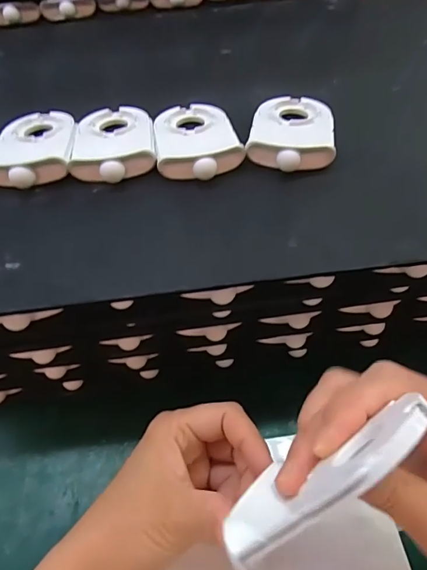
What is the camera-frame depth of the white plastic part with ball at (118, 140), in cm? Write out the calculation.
Opposite edges: (70, 158), (156, 158)
True size across the line of sight ≈ 6.1 cm
Apparent size = 156 − 70 = 86 px
Focal length ≈ 430 px
Distance from the camera = focal length × true size / apparent size = 430 × 6.1 / 86 = 30.5 cm
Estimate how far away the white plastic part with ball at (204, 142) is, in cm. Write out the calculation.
Opposite edges: (155, 146), (244, 146)
True size across the line of sight ≈ 6.3 cm
Apparent size = 244 − 155 = 89 px
Distance from the camera = focal length × true size / apparent size = 430 × 6.3 / 89 = 30.4 cm
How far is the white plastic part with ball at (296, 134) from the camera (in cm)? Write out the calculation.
Opposite edges: (245, 145), (335, 145)
True size across the line of sight ≈ 6.4 cm
Apparent size = 335 − 245 = 90 px
Distance from the camera = focal length × true size / apparent size = 430 × 6.4 / 90 = 30.6 cm
